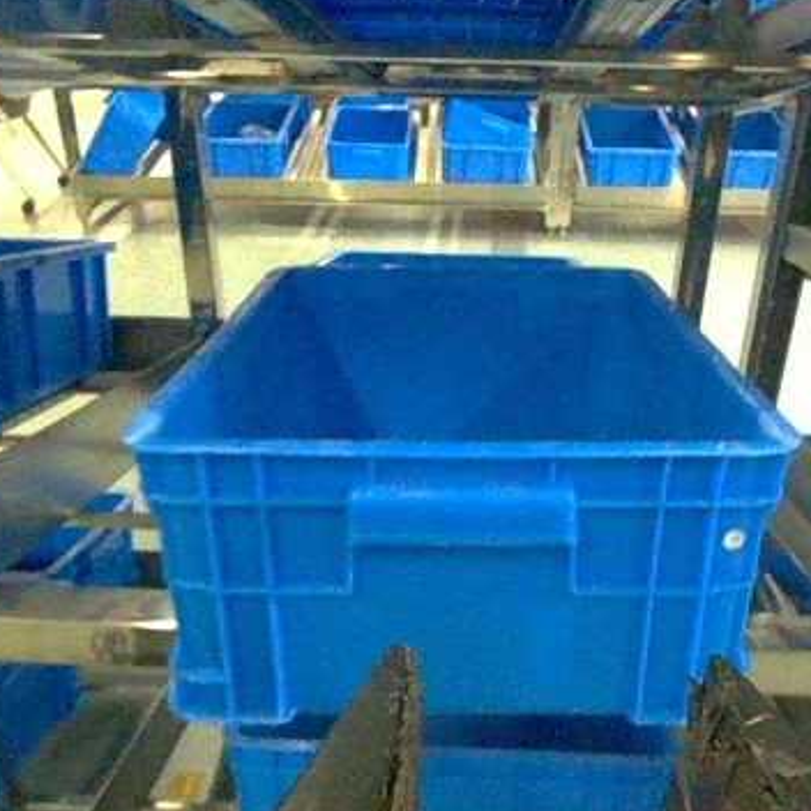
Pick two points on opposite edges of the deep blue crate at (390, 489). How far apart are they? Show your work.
Real size ≈ 29.8 cm
Edge pixels: (146, 489), (779, 489)
Size in pixels = 779 − 146 = 633 px
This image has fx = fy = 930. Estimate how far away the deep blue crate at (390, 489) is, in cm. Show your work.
Distance from the camera = focal length × real size / size in pixels = 930 × 29.8 / 633 = 43.8 cm
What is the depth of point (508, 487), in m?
0.428
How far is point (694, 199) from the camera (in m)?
1.151
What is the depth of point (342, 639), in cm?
46.1
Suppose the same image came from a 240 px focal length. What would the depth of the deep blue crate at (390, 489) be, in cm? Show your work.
Distance from the camera = focal length × real size / size in pixels = 240 × 29.8 / 633 = 11.3 cm
